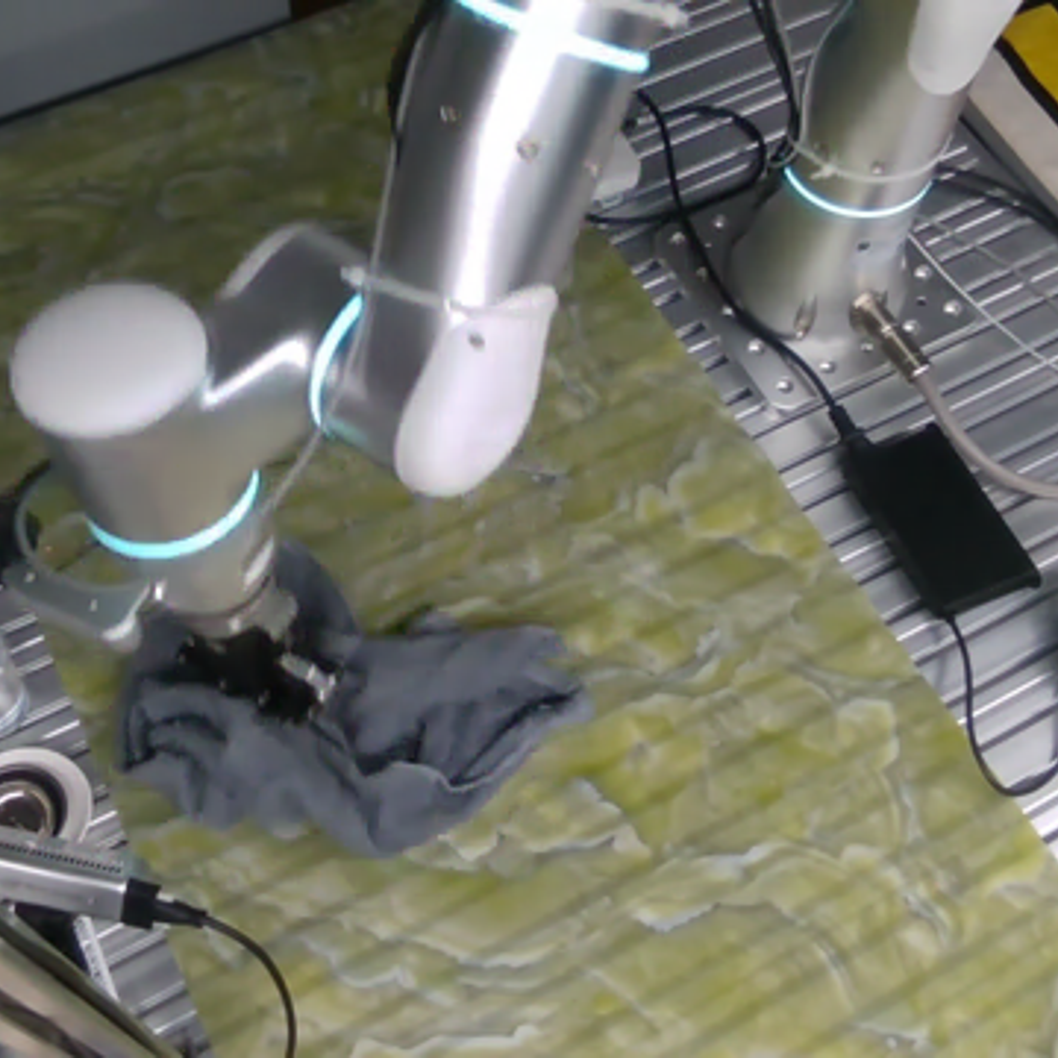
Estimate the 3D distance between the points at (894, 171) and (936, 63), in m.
0.114
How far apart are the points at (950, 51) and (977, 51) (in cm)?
3.8
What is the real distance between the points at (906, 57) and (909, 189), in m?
0.146
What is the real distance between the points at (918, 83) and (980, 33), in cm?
5.1
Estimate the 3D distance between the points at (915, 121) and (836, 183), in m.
0.085
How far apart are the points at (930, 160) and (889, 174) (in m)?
0.036
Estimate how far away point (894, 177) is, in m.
1.044
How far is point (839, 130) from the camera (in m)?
1.019
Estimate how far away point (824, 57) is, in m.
1.006
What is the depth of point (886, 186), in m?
1.052
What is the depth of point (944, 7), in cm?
87.9
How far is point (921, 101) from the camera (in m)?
0.973
